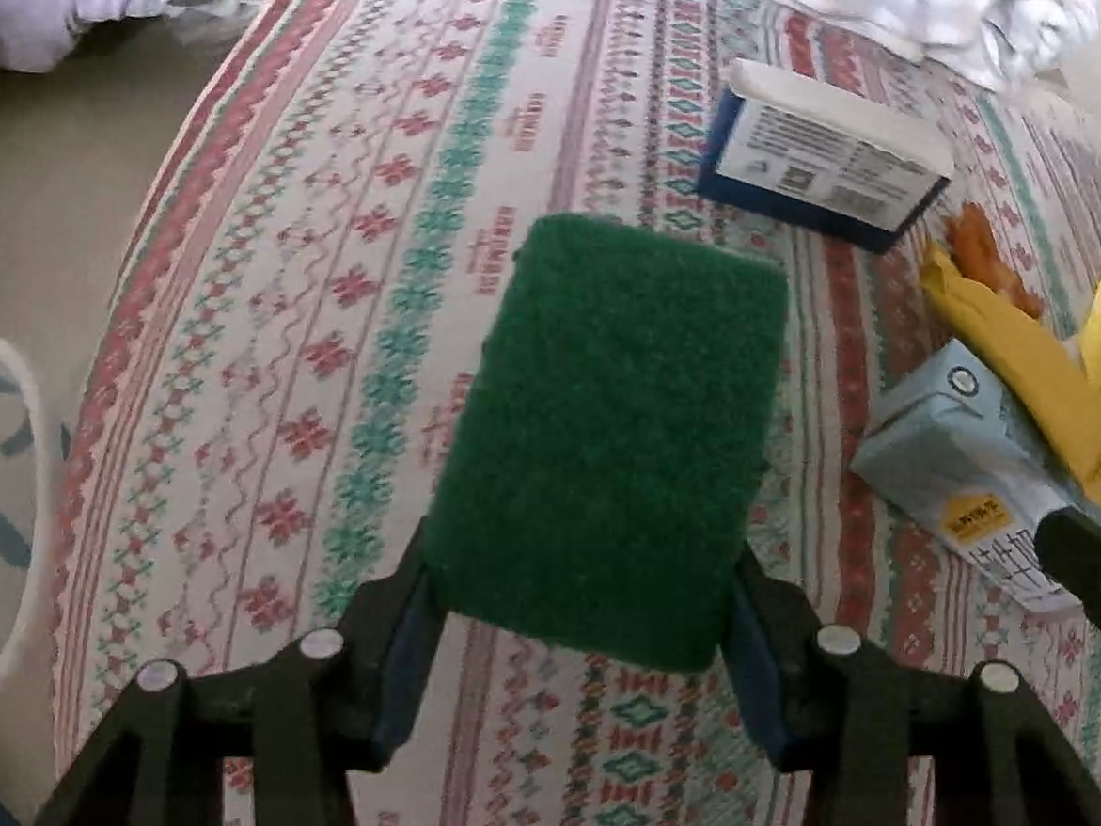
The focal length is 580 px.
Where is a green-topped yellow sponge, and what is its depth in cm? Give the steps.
Location: (610, 436)
Opposite edges: (465, 401), (761, 479)
Size in pixels = sqrt((761 - 465)^2 + (479 - 401)^2) = 306 px
Real size: about 5.9 cm
Depth = focal length * real size / size in pixels = 580 * 5.9 / 306 = 11.2 cm
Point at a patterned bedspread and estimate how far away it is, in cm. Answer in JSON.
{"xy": [300, 322], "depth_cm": 19.0}
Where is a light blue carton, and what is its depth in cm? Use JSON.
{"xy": [949, 454], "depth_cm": 15.8}
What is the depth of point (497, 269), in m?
0.209
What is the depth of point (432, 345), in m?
0.194
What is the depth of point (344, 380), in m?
0.185
